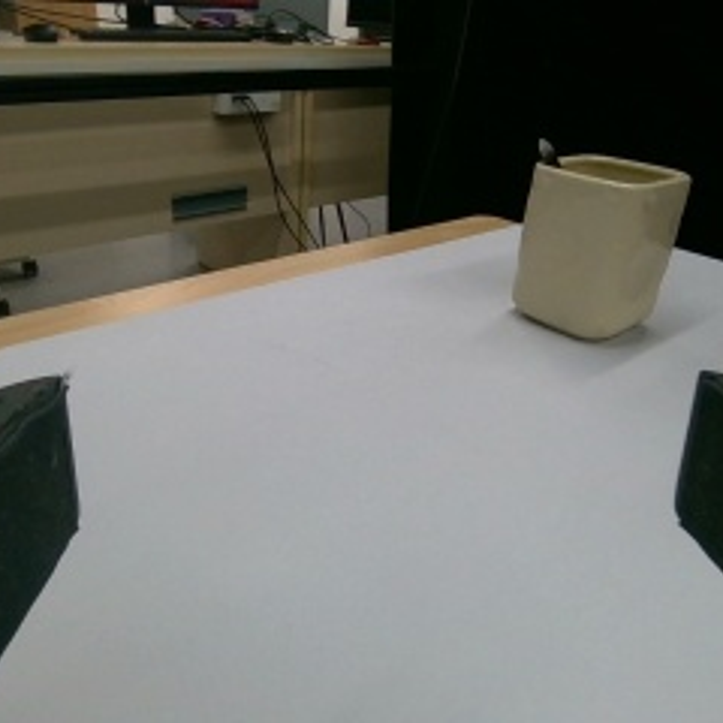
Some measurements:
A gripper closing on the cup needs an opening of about 4 inches.
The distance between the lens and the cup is 16 inches.
